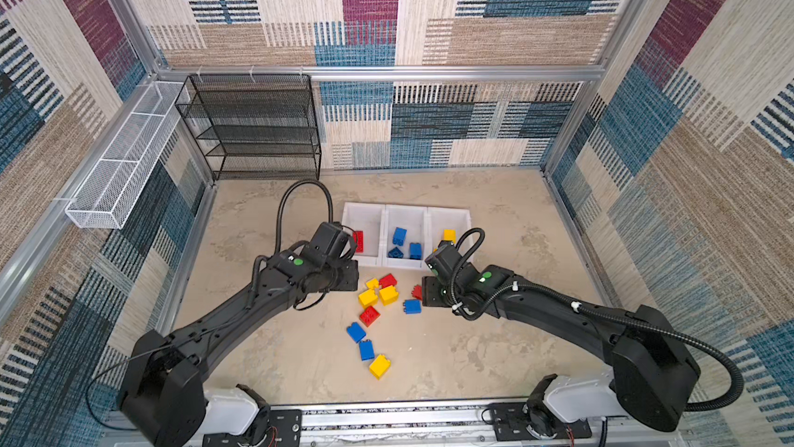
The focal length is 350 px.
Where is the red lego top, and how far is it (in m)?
(389, 280), 0.952 m
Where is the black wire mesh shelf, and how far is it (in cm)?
(243, 127), 111.3 cm
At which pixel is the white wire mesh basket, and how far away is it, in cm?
(107, 199), 71.2 cm
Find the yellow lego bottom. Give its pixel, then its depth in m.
(380, 365), 0.810 m
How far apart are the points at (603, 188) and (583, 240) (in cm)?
18.2
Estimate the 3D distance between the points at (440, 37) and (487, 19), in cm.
11.7
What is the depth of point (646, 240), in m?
0.841
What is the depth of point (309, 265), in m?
0.592
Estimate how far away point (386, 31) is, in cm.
89.1
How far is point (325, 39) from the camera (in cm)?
90.3
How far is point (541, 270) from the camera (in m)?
0.991
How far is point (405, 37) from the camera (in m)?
0.904
